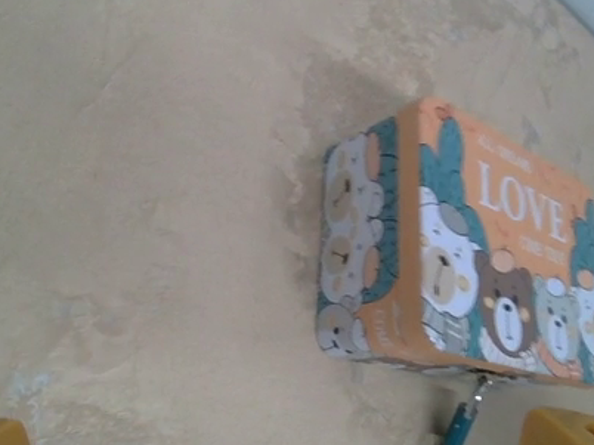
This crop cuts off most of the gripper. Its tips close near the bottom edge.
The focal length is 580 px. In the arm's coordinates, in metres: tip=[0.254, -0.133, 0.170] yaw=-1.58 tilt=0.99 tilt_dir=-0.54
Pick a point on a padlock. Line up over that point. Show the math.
Padlock: at (458, 426)
Going straight down, the gripper lands at: (11, 435)
Gap right in the picture: about 0.238 m
Gap up in the picture: about 0.006 m
Picture right, in the arm's axes = (cos(yaw), sin(yaw)) = (cos(-1.58), sin(-1.58)) = (-0.009, -1.000)
Picture up, in the arm's axes = (-sin(yaw), cos(yaw)) = (1.000, -0.009)
Move = gap right * picture right + gap up * picture up = 0.238 * (-0.009, -1.000) + 0.006 * (1.000, -0.009) = (0.004, -0.238) m
Goal = tip + move = (0.254, -0.133) + (0.004, -0.238) = (0.258, -0.371) m
Distance to move = sqrt(0.004^2 + (-0.238)^2) = 0.238 m
Lined up before moving (within 0.02 m)? 0.238 >= 0.02, so no
